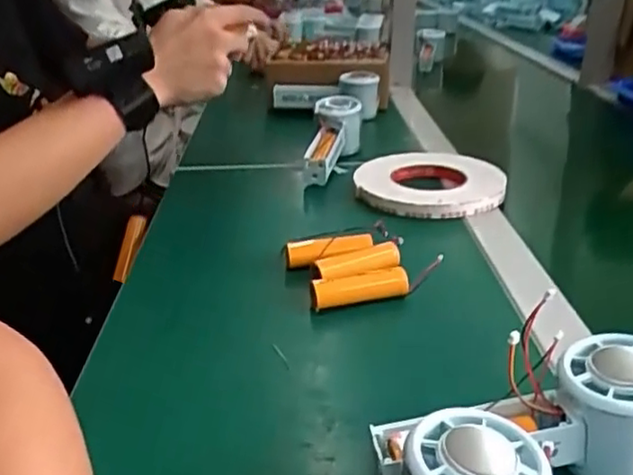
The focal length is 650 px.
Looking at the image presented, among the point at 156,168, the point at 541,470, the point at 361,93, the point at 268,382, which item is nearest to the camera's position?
the point at 541,470

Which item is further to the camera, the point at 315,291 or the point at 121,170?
the point at 121,170

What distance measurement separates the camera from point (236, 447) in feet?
1.186

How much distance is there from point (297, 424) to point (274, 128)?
0.760 meters

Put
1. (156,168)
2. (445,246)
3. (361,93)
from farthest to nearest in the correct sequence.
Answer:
(156,168)
(361,93)
(445,246)

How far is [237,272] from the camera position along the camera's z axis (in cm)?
58.1

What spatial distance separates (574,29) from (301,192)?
1.198 metres

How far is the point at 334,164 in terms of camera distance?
0.750 meters

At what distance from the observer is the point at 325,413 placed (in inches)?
14.56

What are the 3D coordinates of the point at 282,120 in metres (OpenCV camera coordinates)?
(-0.053, -0.185, 1.027)

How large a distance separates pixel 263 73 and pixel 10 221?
0.607 meters

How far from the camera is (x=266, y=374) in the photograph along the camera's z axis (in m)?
0.414

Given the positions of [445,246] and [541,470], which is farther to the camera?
[445,246]

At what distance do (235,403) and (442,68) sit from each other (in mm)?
1364

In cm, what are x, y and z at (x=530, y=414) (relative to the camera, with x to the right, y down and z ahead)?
(10.5, 8.7, 32.0)

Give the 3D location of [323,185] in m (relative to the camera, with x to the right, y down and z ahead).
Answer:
(0.007, -0.056, 0.708)

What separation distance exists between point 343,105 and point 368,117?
0.543 ft

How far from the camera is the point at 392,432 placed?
31.6 centimetres

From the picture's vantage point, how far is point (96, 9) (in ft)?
3.766

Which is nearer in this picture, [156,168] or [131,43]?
[131,43]

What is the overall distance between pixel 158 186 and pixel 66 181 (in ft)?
2.640

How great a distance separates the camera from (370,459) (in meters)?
0.336

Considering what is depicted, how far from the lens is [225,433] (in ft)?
1.231
